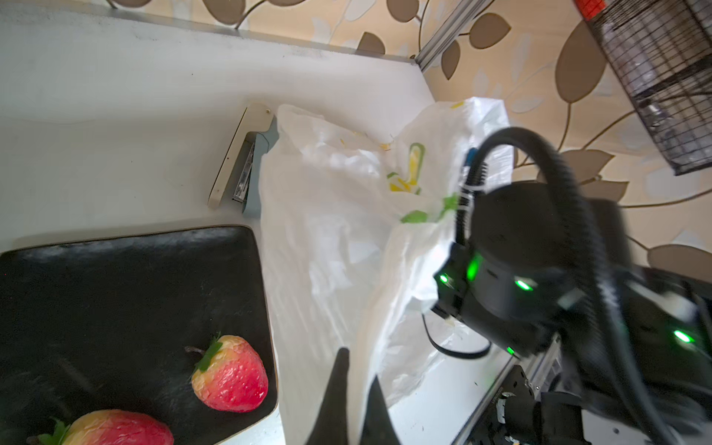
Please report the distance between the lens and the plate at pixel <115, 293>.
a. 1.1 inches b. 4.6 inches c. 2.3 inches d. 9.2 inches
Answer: d. 9.2 inches
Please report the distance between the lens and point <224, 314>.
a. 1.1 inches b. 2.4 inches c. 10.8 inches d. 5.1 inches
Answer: c. 10.8 inches
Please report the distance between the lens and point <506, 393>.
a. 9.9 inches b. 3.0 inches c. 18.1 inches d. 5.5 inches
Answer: c. 18.1 inches
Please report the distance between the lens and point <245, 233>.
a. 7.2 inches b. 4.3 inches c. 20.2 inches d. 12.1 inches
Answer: d. 12.1 inches
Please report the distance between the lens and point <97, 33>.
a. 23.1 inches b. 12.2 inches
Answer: b. 12.2 inches
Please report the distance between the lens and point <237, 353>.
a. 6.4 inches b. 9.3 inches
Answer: b. 9.3 inches
